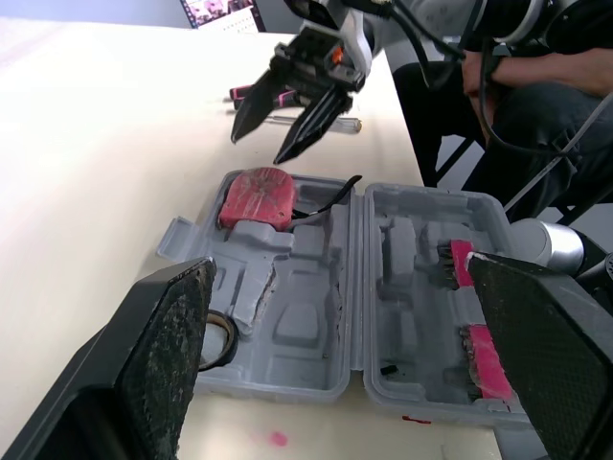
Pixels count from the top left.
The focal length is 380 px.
The z-distance from the camera to pixel (337, 112) is 10.8 inches.
Pixel (259, 110) lies at roughly 11.4 inches from the camera.
The depth of pixel (557, 332) is 2.6 inches.
The segment joining pixel (557, 332) and pixel (337, 112) has a length of 9.2 inches.
Pixel (488, 288) and pixel (465, 349) differ in depth, and the closer of them is pixel (488, 288).
